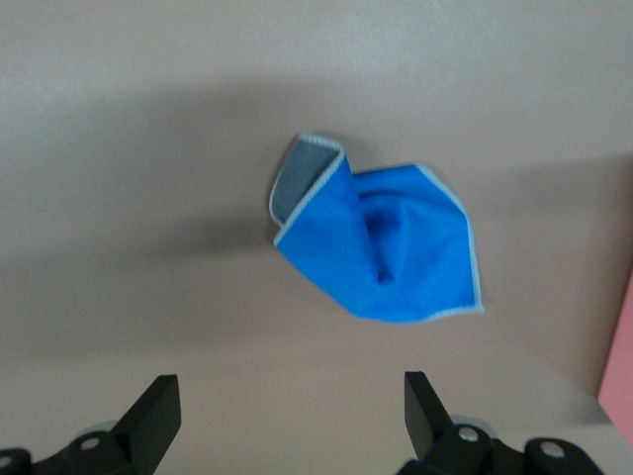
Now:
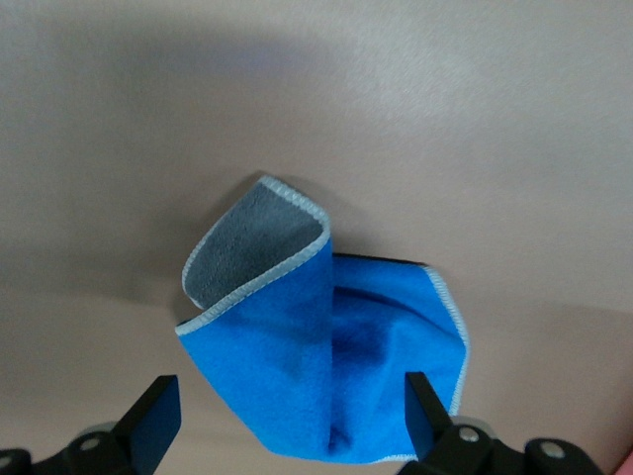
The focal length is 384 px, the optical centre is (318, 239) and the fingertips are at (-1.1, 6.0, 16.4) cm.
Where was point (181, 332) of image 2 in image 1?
[277, 242]
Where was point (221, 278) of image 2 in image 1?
[291, 199]
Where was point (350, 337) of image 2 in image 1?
[377, 218]
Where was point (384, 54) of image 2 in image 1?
[348, 44]
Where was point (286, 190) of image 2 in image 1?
[314, 138]
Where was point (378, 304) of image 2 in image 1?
[390, 195]
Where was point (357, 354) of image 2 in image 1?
[384, 227]
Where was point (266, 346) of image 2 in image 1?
[326, 232]
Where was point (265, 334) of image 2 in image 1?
[323, 224]
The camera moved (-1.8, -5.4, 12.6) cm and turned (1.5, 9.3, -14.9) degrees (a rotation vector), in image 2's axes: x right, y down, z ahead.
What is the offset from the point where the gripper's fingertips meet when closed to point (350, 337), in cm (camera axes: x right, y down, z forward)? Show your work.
In image 1: (377, 218)
Lens distortion: small
With the camera's turn undone = (377, 218) rotated by (-1.5, -9.3, 14.9) degrees = (317, 236)
Disparity in y = 236 − 337 = -101 px
Pixels from centre = 236 − 239 = -3 px
Depth = (focal length × move down − pixels from centre × move ahead) ÷ disparity = (384 × (-5.4) − (-3) × 12.6) ÷ (-101) = (-2073.6 − (-37.8)) ÷ (-101) = -2035.8 ÷ (-101) = 20.2 cm
Right of the camera = (x − centre x) × depth ÷ focal length = (350 − 318) × 20.2 ÷ 384 = 1.7 cm
Down from the camera = (y − centre y) × depth ÷ focal length = (337 − 239) × 20.2 ÷ 384 = 5.2 cm
Offset = (right, down, depth) − fingertips = (1.7, 5.2, 20.2) − (-1.1, 6.0, 16.4) = (2.8, -0.8, 3.8) cm
Would the fingertips close on that exact spot? no
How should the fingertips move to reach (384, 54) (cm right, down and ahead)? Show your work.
In image 1: (348, 44)
Lens distortion: small
With the camera's turn undone = (348, 44) rotated by (-1.5, -9.3, 14.9) degrees = (333, 64)
Disparity in x = 333 − 384 = -51 px
Pixels from centre = 333 − 318 = 15 px
Depth = (focal length × move right − pixels from centre × move ahead) ÷ disparity = (384 × (-1.8) − 15 × 12.6) ÷ (-51) = (-691.2 − 189) ÷ (-51) = -880.2 ÷ (-51) = 17.3 cm
Right of the camera = (x − centre x) × depth ÷ focal length = (384 − 318) × 17.3 ÷ 384 = 3.0 cm
Down from the camera = (y − centre y) × depth ÷ focal length = (54 − 239) × 17.3 ÷ 384 = -8.3 cm
Offset = (right, down, depth) − fingertips = (3.0, -8.3, 17.3) − (-1.1, 6.0, 16.4) = (4.1, -14.3, 0.9) cm
Would the fingertips close on that exact spot? no
